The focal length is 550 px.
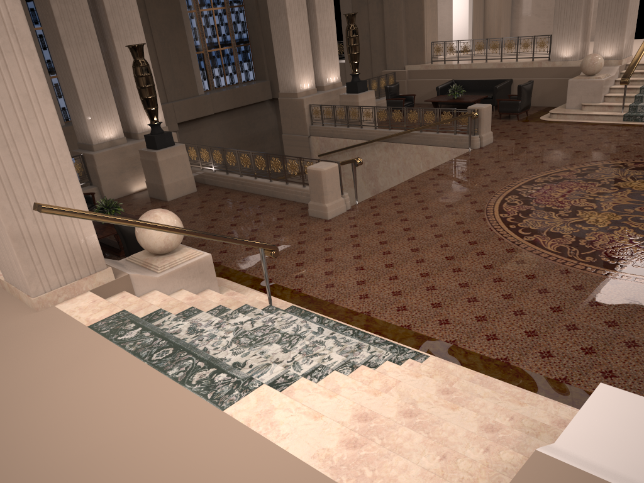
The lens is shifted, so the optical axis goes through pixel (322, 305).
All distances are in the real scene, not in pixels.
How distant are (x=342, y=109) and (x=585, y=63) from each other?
18.9ft

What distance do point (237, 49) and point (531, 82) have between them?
1232 cm

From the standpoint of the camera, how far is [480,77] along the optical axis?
1585cm

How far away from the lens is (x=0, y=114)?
167 inches

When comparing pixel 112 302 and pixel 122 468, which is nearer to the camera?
pixel 122 468

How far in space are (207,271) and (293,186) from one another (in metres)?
4.34

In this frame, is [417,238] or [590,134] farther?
[590,134]

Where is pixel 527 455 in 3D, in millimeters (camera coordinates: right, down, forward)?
(1205, 881, 3241)

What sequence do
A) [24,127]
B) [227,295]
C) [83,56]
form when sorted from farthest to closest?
[83,56], [227,295], [24,127]

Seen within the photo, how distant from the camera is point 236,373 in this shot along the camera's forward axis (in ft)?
11.9

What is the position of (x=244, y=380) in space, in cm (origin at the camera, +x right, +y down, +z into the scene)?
(-49, 48, 356)

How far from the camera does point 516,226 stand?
7826 mm

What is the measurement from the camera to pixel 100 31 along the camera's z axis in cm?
1113

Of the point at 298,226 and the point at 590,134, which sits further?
the point at 590,134

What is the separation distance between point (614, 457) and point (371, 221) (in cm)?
619

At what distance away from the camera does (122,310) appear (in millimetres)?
4647

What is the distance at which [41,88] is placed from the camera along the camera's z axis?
4.40 metres

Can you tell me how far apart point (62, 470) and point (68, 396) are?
73 centimetres

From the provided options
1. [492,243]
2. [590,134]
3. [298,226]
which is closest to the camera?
[492,243]

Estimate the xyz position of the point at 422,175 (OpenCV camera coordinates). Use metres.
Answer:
(1.91, -2.44, 10.47)

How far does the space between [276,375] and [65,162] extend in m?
2.65

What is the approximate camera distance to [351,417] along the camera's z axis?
3338 millimetres

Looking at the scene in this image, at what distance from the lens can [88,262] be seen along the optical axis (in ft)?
16.5
